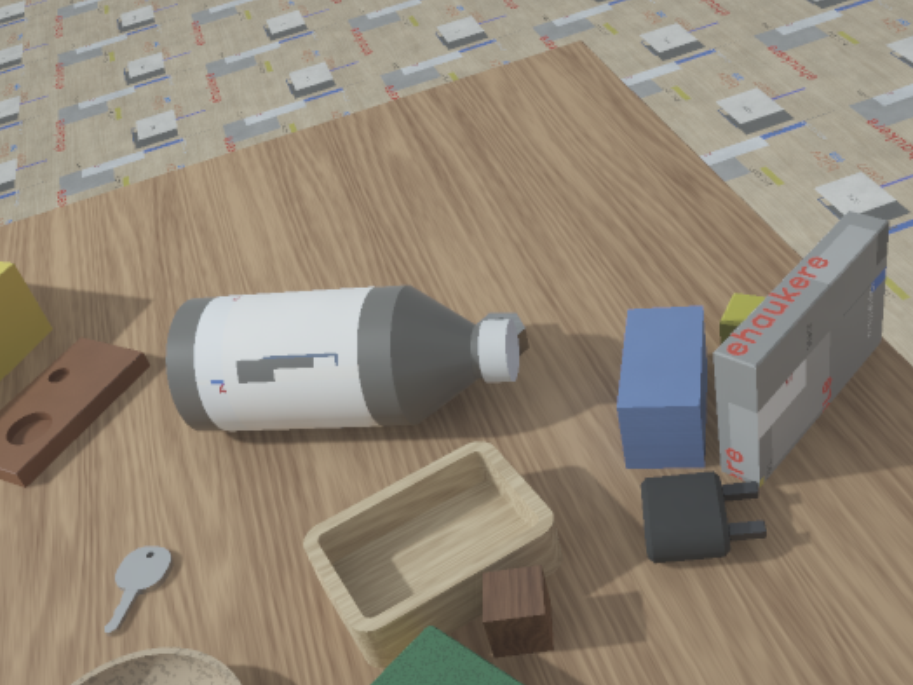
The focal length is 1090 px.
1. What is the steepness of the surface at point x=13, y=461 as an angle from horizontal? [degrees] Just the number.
1
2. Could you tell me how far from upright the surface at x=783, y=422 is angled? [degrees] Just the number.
0
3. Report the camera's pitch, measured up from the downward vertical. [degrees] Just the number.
52
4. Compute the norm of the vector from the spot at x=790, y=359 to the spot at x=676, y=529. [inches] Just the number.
3.3
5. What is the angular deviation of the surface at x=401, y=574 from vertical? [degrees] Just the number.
90
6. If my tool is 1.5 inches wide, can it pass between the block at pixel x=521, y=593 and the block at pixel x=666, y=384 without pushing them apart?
yes
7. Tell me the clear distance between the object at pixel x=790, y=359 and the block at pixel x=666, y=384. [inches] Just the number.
0.3
